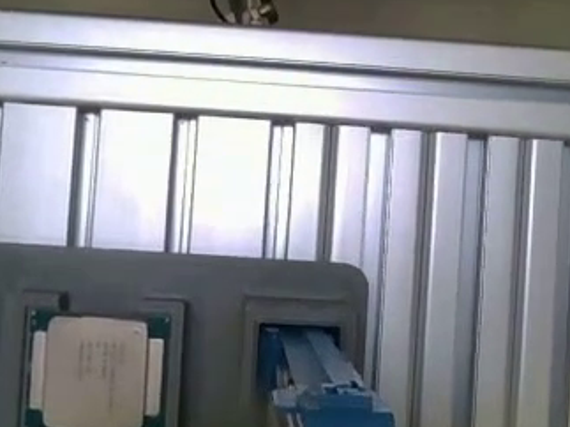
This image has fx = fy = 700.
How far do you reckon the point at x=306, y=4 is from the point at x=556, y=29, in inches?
approximately 16.4 inches
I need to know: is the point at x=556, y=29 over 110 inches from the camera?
no
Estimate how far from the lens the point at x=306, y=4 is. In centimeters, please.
approximately 112.2 centimeters
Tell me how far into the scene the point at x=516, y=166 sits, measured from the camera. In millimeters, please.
approximately 285 millimeters
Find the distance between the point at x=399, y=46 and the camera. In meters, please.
approximately 0.283 meters
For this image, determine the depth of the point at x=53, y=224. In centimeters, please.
approximately 27.6 centimeters
